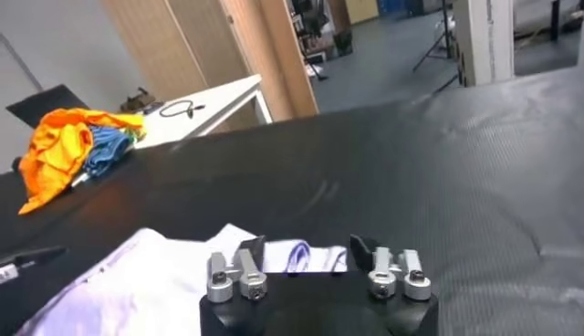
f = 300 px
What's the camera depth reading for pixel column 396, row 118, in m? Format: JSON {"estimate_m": 0.441}
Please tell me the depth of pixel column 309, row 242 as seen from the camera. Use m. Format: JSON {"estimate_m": 0.290}
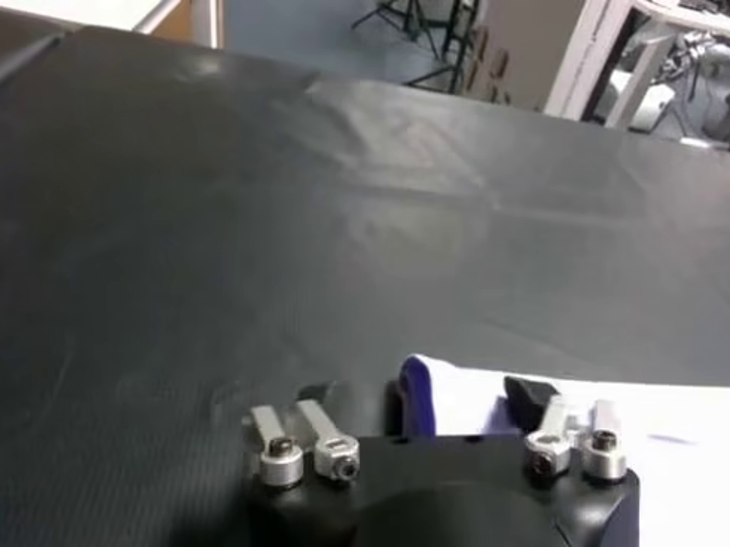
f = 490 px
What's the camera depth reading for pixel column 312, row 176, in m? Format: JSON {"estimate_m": 0.357}
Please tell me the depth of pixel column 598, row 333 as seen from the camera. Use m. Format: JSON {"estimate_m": 0.288}
